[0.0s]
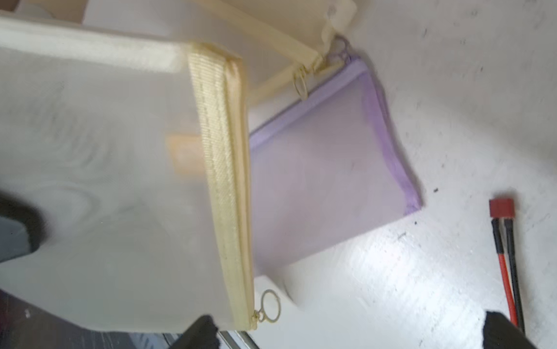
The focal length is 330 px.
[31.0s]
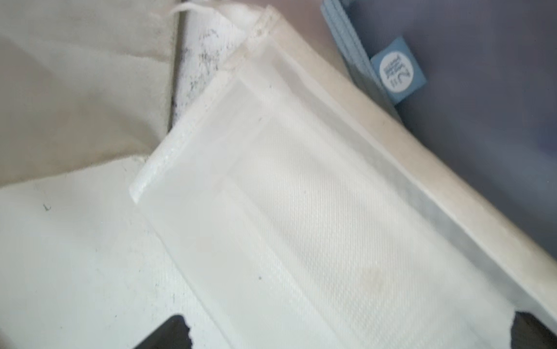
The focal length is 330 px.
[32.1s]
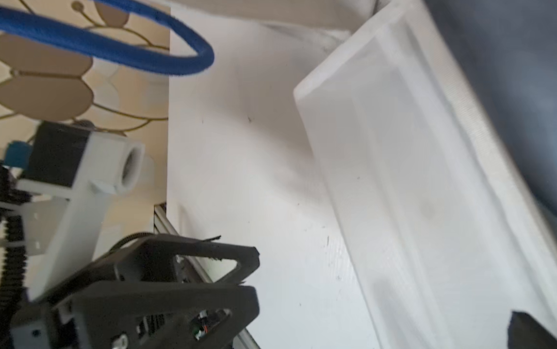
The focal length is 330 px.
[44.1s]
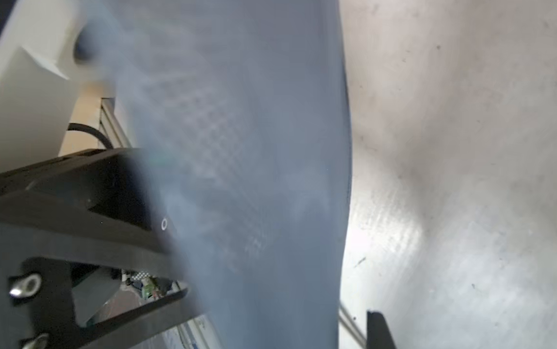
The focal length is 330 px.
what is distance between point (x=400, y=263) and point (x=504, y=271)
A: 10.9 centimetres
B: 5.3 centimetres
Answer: B
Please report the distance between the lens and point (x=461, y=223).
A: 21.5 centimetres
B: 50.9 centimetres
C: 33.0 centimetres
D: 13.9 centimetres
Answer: D
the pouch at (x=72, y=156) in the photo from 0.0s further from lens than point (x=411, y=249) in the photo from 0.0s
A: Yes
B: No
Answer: B
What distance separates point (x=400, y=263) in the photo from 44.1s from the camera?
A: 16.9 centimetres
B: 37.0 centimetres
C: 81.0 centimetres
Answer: A
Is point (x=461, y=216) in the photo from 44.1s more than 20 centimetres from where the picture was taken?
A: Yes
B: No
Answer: B
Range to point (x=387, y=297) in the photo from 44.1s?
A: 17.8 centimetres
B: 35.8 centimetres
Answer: A
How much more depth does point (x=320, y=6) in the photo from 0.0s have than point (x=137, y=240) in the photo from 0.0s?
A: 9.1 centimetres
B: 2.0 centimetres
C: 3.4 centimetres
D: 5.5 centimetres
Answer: A
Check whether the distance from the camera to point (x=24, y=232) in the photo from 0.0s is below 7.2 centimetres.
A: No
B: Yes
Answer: A
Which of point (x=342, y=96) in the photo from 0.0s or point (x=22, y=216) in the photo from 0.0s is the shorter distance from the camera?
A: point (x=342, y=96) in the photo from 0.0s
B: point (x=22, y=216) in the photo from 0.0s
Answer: B
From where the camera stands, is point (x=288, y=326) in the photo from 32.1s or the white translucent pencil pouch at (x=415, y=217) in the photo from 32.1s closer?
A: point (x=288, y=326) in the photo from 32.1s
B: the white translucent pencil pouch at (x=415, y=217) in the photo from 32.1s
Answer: B
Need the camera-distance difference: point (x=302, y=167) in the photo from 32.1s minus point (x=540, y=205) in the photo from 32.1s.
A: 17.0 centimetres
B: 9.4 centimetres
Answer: A
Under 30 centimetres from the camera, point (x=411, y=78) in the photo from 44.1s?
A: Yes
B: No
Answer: A
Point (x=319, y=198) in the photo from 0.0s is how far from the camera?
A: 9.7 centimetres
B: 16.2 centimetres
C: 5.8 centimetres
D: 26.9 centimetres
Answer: D
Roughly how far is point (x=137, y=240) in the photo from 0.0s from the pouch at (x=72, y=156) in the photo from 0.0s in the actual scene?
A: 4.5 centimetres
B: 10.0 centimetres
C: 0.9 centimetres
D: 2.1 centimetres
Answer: A
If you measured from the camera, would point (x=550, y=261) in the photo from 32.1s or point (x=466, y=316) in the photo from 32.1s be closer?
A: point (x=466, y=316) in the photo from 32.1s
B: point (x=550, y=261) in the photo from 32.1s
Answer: B
